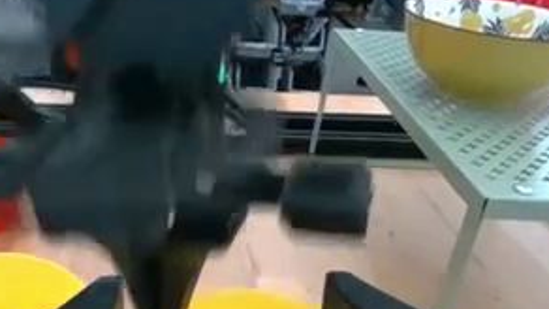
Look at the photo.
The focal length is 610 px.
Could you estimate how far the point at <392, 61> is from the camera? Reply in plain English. The depth of the point at <392, 61> is 51.6 centimeters.
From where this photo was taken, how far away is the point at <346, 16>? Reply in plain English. The picture puts the point at <346, 16> at a depth of 238.4 centimeters.
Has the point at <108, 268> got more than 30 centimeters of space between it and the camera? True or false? true
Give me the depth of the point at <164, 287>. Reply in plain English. The point at <164, 287> appears at a camera distance of 26.3 centimeters.
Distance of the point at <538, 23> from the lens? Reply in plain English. Seen from the camera, the point at <538, 23> lies at a depth of 47.6 centimeters.
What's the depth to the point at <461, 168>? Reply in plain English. The point at <461, 168> appears at a camera distance of 34.9 centimeters.
